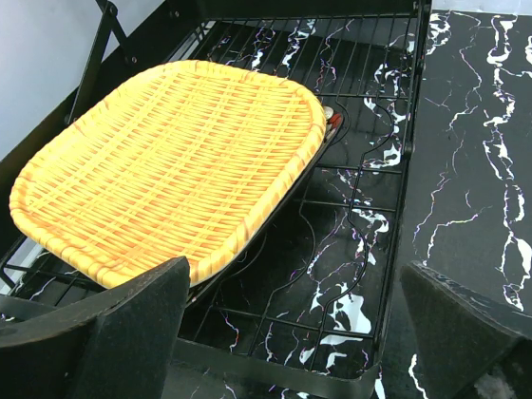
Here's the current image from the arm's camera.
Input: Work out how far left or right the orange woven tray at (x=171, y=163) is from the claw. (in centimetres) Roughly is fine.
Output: 9 cm to the left
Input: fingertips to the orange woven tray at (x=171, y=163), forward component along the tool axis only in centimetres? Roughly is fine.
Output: 13 cm
